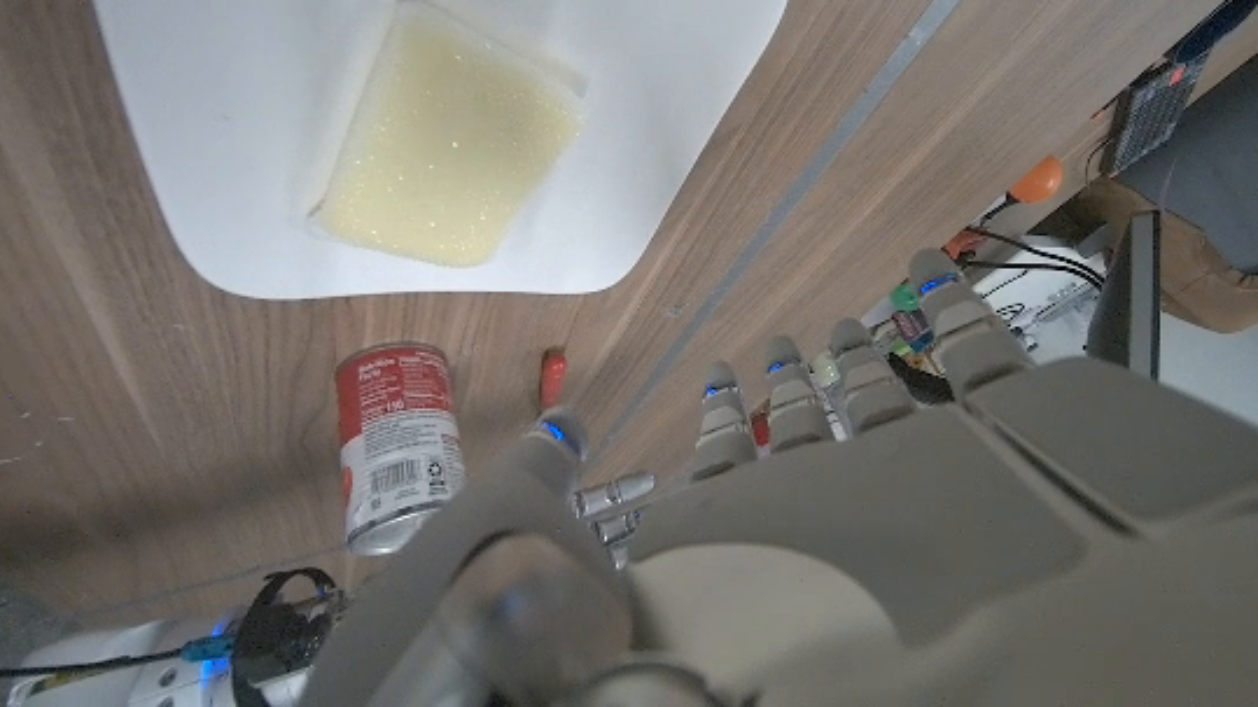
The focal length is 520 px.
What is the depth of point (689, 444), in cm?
80.7
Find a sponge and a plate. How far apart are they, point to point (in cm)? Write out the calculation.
Sponge: at (446, 129), depth ≈ 19.5 cm
Plate: at (234, 8), depth ≈ 15.0 cm
Gap across the image ≈ 4.5 cm
Depth gap = 19.5 − 15.0 = 4.5 cm
Straight-line distance = √(gap across the image² + depth gap²) = √(4.5² + 4.5²) = 6.4 cm
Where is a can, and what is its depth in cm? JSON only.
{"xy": [400, 453], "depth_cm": 29.2}
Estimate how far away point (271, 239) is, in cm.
20.8
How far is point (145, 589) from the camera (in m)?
0.480
